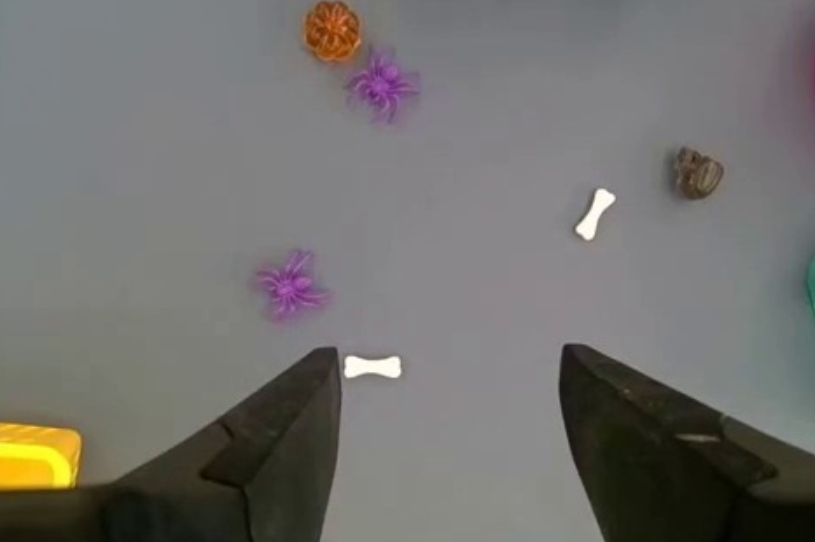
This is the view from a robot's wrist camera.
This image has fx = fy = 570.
(1) Suppose the picture is rotated 180 degrees. Which side of the gripper would the purple spider located at 289,284 then be on, right or left?
(A) left
(B) right
Solution: B
(2) If someone behind the camera can't find the dark trinket located at 695,173, should I say check to the left or right of the purple spider located at 289,284?
(A) left
(B) right
Solution: B
(3) From the camera's view, can you rule out the dark trinket located at 695,173 being to the left of the white bone located at 375,369?
(A) no
(B) yes
Solution: B
